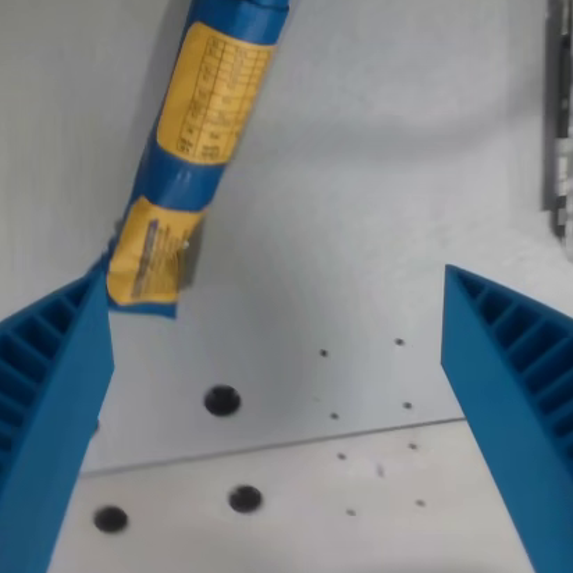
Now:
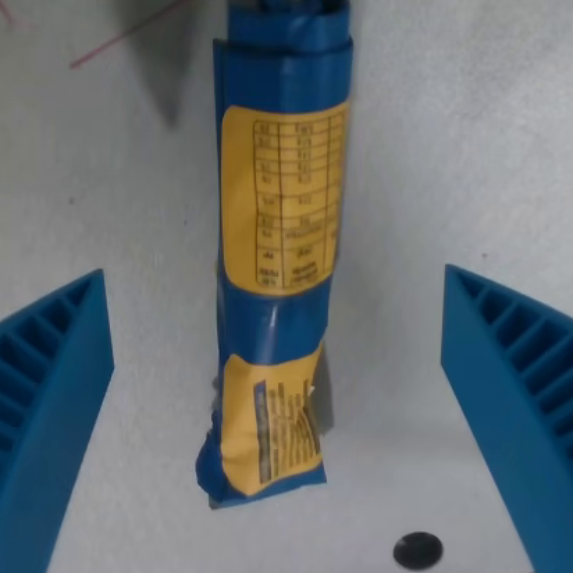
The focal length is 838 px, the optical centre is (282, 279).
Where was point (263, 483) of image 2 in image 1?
[133, 298]
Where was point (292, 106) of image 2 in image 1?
[238, 34]
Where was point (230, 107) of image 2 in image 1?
[196, 22]
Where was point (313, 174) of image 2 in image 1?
[237, 85]
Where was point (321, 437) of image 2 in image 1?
[181, 291]
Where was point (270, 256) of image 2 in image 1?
[191, 131]
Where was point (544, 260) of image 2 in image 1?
[370, 209]
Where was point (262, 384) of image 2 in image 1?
[155, 221]
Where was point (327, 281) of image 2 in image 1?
[222, 166]
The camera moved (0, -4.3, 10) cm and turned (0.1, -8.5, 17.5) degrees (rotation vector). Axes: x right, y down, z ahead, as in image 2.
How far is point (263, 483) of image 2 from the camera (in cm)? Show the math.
Same point in image 1: (133, 298)
Lens distortion: small
Corrected for the turn = (133, 298) rotated by (-0.1, 8.5, -17.5) degrees = (270, 324)
Parallax in y = 324 - 483 = -159 px
Pixels from centre = 324 - 279 = 45 px
Depth = (focal length * move down - pixels from centre * move ahead) / parallax = (838 * (-4.3) - 45 * 10) / (-159) = (-3603.4 - 450) / (-159) = -4053.4 / (-159) = 25.5 cm
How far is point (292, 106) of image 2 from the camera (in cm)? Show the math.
Same point in image 1: (238, 34)
Lens distortion: small
Corrected for the turn = (238, 34) rotated by (-0.1, 8.5, -17.5) degrees = (289, 42)
Parallax in y = 42 - 106 = -64 px
Pixels from centre = 42 - 279 = -237 px
Depth = (focal length * move down - pixels from centre * move ahead) / parallax = (838 * (-4.3) - (-237) * 10) / (-64) = (-3603.4 - (-2370)) / (-64) = -1233.4 / (-64) = 19.3 cm
